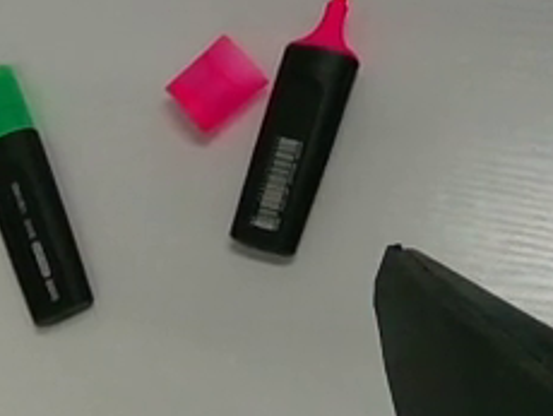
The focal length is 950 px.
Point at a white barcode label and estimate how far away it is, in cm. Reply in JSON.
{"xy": [284, 159], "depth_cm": 32.6}
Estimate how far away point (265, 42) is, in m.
0.359
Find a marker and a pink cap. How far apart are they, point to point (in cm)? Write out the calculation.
Marker: at (316, 73), depth ≈ 33.1 cm
Pink cap: at (219, 85), depth ≈ 34.6 cm
Difference across the image ≈ 3.2 cm
Depth difference = 34.6 − 33.1 = 1.5 cm
Distance = √(difference across the image² + depth difference²) = √(3.2² + 1.5²) = 3.5 cm
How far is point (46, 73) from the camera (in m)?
0.387
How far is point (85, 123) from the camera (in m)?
0.373
